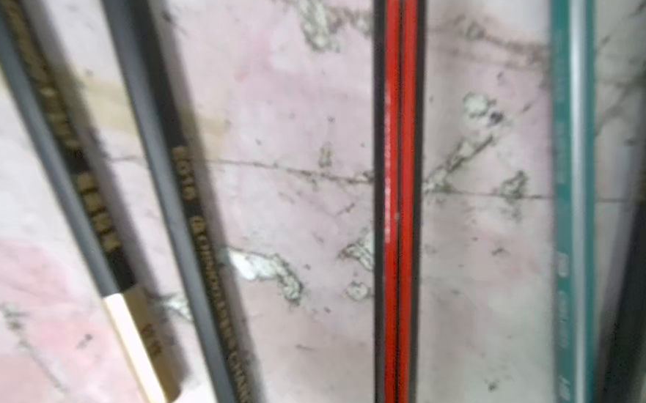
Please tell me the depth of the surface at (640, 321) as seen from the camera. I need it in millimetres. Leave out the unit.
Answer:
88
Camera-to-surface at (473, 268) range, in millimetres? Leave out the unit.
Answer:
96
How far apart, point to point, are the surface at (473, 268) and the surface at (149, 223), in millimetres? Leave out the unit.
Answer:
63
